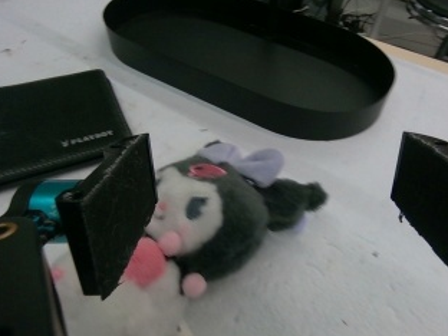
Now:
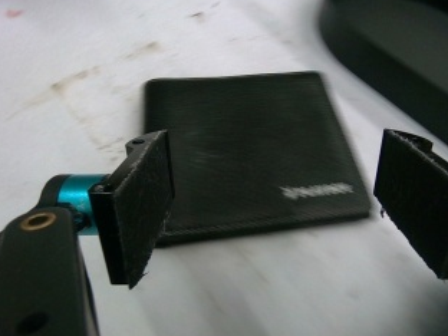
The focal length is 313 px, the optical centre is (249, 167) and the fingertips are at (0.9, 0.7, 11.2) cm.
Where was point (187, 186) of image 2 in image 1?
out of view
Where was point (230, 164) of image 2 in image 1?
[18, 135]
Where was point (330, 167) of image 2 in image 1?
[102, 123]
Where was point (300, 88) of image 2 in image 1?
[83, 81]
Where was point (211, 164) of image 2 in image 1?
[1, 138]
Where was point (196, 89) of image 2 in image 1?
out of view
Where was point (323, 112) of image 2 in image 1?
[101, 94]
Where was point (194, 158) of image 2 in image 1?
out of view
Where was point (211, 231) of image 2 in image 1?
[1, 179]
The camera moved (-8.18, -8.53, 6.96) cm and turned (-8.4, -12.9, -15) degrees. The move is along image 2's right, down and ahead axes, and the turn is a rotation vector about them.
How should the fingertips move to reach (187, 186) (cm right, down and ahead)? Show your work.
Match in image 1: out of view, so can't triangulate
Depth by eye: about 15.2 cm
Right of the camera = (x - centre x) * depth / focal length = (187 - 249) * 15.2 / 313 = -3.0 cm
Down from the camera = (y - centre y) * depth / focal length = (186 - 167) * 15.2 / 313 = 0.9 cm
From the fingertips = (right, down, depth) - fingertips = (-3.0, 0.9, 15.2) - (0.9, 0.7, 11.2) = (-3.9, 0.2, 4.0) cm
If I closed now, would that point be between the fingertips? no
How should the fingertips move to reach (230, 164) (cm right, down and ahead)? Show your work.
Match in image 1: (18, 135)
Lens distortion: small
With the camera's turn undone = (18, 135) rotated by (8.4, 12.9, 15) degrees = (126, 49)
Disparity in y = 49 - 164 = -115 px
Pixels from centre = 49 - 167 = -118 px
Depth = (focal length * move down - pixels from centre * move ahead) / disparity = (313 * (-8.53) - (-118) * 6.96) / (-115) = (-2669.89 - (-821.28)) / (-115) = -1848.61 / (-115) = 16.1 cm
Right of the camera = (x - centre x) * depth / focal length = (230 - 249) * 16.1 / 313 = -1.0 cm
Down from the camera = (y - centre y) * depth / focal length = (164 - 167) * 16.1 / 313 = -0.2 cm
From the fingertips = (right, down, depth) - fingertips = (-1.0, -0.2, 16.1) - (0.9, 0.7, 11.2) = (-1.9, -0.9, 4.9) cm
If I closed now, would that point be between the fingertips? no
